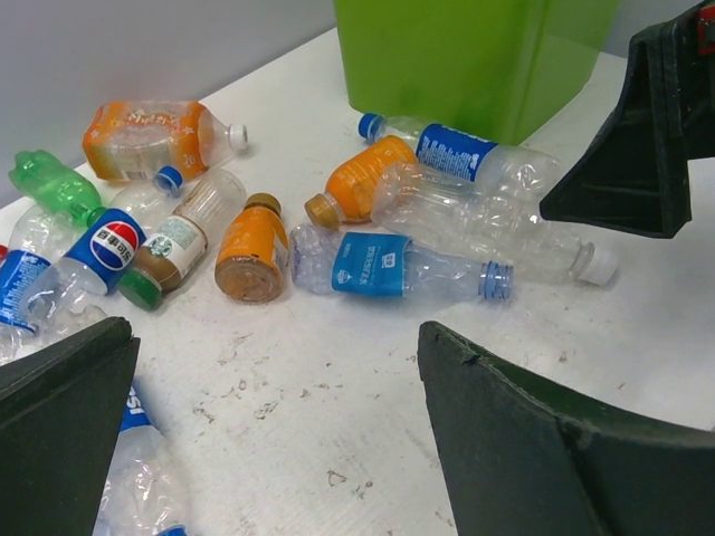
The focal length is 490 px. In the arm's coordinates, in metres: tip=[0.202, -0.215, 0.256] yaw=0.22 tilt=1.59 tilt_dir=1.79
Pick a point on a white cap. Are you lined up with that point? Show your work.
White cap: pixel (597, 273)
Spot straight below the gripper: (340, 525)
Error right in the picture ≈ 0.230 m
Error up in the picture ≈ 0.182 m
Picture right, in the arm's axes = (cos(yaw), sin(yaw)) = (cos(0.22), sin(0.22)) = (0.976, 0.218)
Picture up, in the arm's axes = (-sin(yaw), cos(yaw)) = (-0.218, 0.976)
Move = error right × picture right + error up × picture up = 0.230 × (0.976, 0.218) + 0.182 × (-0.218, 0.976) = (0.185, 0.228) m
Target = tip + move = (0.202, -0.215) + (0.185, 0.228) = (0.387, 0.013) m
Distance to move = √(0.185² + 0.228²) = 0.294 m
Lined up (within 0.02 m)? 0.294 ≥ 0.02, so no
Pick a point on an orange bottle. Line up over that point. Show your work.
Orange bottle: pixel (340, 206)
Spot straight below the gripper: (340, 525)
Error right in the picture ≈ 0.019 m
Error up in the picture ≈ 0.286 m
Picture right, in the arm's axes = (cos(yaw), sin(yaw)) = (cos(0.22), sin(0.22)) = (0.976, 0.218)
Picture up, in the arm's axes = (-sin(yaw), cos(yaw)) = (-0.218, 0.976)
Move = error right × picture right + error up × picture up = 0.019 × (0.976, 0.218) + 0.286 × (-0.218, 0.976) = (-0.044, 0.283) m
Target = tip + move = (0.202, -0.215) + (-0.044, 0.283) = (0.158, 0.068) m
Distance to move = √((-0.044)² + 0.283²) = 0.286 m
Lined up before the move (within 0.02 m)? 0.286 ≥ 0.02, so no
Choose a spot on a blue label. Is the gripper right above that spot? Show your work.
Blue label: pixel (370, 261)
Spot straight below the gripper: (340, 525)
Error right in the picture ≈ 0.042 m
Error up in the picture ≈ 0.207 m
Picture right, in the arm's axes = (cos(yaw), sin(yaw)) = (cos(0.22), sin(0.22)) = (0.976, 0.218)
Picture up, in the arm's axes = (-sin(yaw), cos(yaw)) = (-0.218, 0.976)
Move = error right × picture right + error up × picture up = 0.042 × (0.976, 0.218) + 0.207 × (-0.218, 0.976) = (-0.004, 0.211) m
Target = tip + move = (0.202, -0.215) + (-0.004, 0.211) = (0.198, -0.004) m
Distance to move = √((-0.004)² + 0.211²) = 0.211 m
Lined up (within 0.02 m)? 0.211 ≥ 0.02, so no
